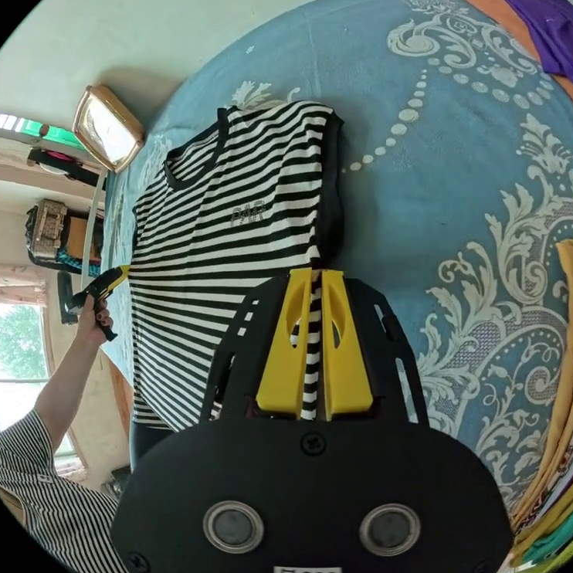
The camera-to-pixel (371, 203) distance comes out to 9.1 inches.
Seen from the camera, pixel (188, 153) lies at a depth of 18.9 inches.
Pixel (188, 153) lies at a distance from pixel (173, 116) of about 14.3 inches.
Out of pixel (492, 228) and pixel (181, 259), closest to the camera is pixel (492, 228).
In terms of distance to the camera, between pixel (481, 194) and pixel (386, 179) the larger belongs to pixel (386, 179).
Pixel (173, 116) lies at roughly 24.1 inches from the camera.
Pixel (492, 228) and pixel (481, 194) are 1.6 inches apart.
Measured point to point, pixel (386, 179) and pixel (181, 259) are 17.3 inches apart.
